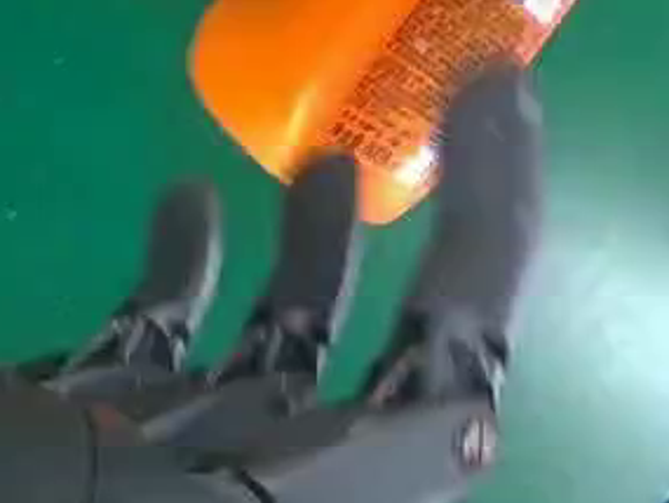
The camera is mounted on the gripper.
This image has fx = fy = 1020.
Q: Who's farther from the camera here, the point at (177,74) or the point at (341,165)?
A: The point at (177,74).
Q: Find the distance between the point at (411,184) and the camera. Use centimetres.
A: Around 31.0 cm.
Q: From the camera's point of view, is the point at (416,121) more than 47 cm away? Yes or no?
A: No.
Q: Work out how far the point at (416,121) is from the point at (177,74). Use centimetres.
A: Around 9.9 cm.
